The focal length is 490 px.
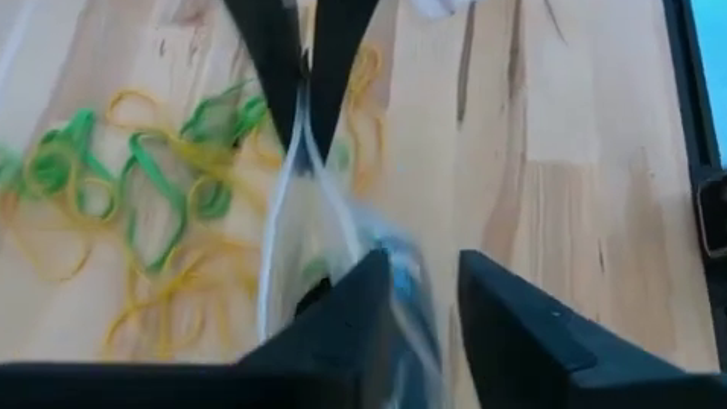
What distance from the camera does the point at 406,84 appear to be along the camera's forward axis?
0.319 metres

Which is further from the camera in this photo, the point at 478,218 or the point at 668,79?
the point at 668,79

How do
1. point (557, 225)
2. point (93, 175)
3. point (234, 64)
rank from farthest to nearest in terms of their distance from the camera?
point (234, 64) → point (93, 175) → point (557, 225)

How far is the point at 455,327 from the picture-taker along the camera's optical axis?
0.264m

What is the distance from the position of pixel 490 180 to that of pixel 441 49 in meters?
0.099

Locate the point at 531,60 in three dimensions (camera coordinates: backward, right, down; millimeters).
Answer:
(-322, 112, -96)

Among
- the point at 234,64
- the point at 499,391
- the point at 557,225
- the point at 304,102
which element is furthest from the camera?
the point at 234,64

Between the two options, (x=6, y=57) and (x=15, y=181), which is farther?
(x=6, y=57)

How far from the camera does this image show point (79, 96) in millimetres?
328

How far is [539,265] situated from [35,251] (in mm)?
290

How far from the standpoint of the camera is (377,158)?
30.2 centimetres

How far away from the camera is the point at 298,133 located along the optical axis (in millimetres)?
145

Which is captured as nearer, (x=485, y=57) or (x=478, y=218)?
(x=478, y=218)

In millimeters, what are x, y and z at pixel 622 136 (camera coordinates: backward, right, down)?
(-299, 161, -42)

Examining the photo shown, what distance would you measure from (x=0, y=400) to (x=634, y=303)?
28.9 cm

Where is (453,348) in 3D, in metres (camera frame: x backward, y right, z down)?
(-0.260, 0.048, 0.076)

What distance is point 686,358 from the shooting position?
0.253m

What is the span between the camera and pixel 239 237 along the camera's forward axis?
288mm

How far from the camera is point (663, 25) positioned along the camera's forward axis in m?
0.327

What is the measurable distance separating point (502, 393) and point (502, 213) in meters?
0.220

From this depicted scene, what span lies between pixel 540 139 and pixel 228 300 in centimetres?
20.8

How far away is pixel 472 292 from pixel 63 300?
270 millimetres

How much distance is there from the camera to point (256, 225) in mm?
290
